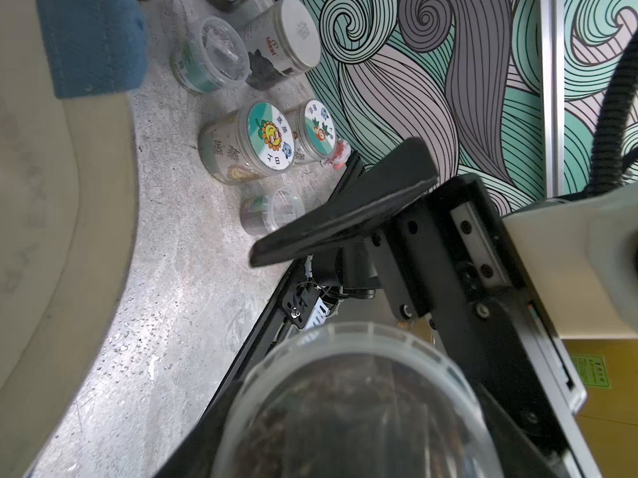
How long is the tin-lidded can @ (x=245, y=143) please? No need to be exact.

0.11 m

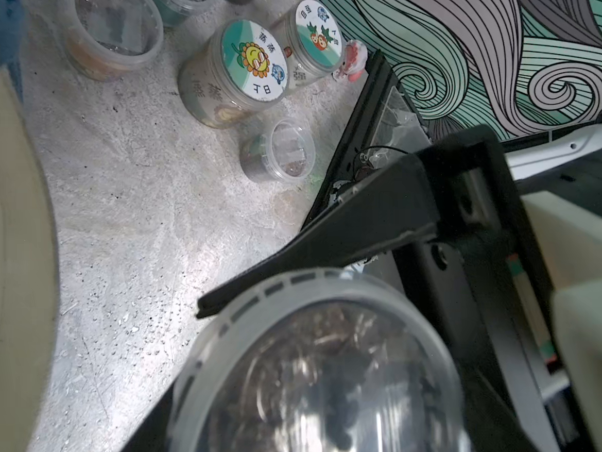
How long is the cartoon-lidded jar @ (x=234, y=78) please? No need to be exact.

0.11 m

